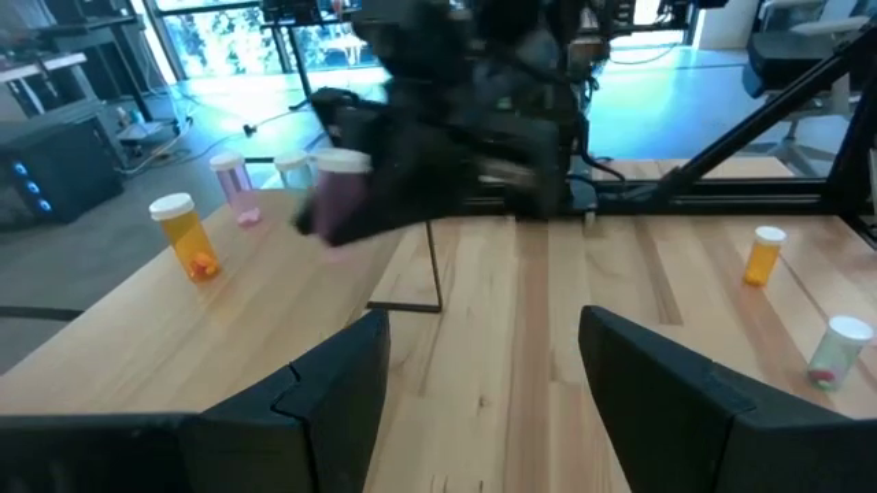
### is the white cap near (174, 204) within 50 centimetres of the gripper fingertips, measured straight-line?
yes

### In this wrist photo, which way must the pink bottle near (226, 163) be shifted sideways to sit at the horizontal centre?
right

